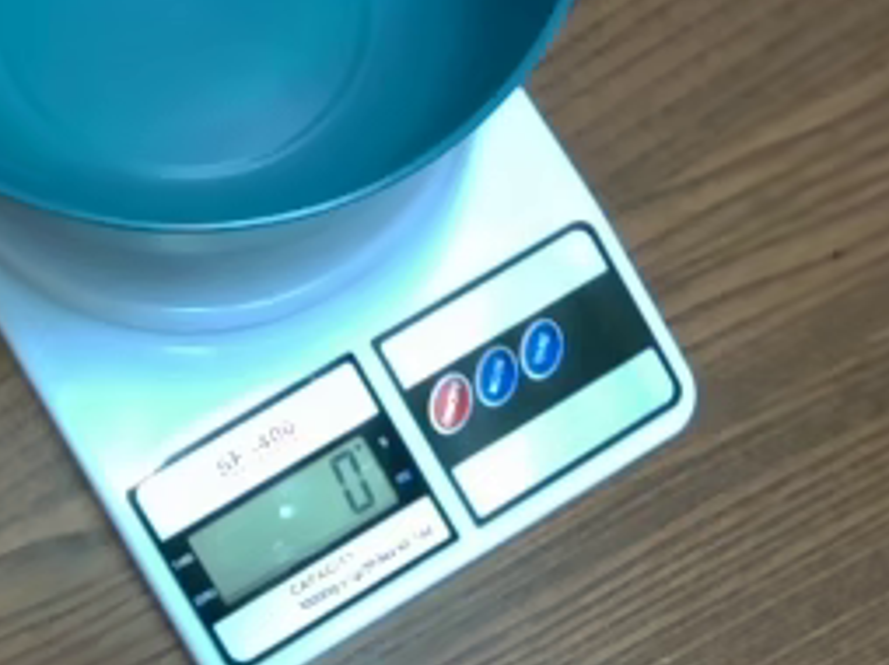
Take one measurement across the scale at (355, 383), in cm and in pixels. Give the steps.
Actual size ≈ 15.0 cm
Edge pixels: (65, 433), (557, 146)
Size in pixels = √((557 − 65)² + (433 − 146)²) = 570 px
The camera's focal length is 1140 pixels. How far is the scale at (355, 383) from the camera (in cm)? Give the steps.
Distance = focal length × actual size ÷ size in pixels = 1140 × 15.0 ÷ 570 = 30.0 cm
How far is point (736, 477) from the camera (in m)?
0.316
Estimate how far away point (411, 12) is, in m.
0.280
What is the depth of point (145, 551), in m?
0.283
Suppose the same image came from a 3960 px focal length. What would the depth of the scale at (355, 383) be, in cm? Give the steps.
Distance = focal length × actual size ÷ size in pixels = 3960 × 15.0 ÷ 570 = 104.2 cm
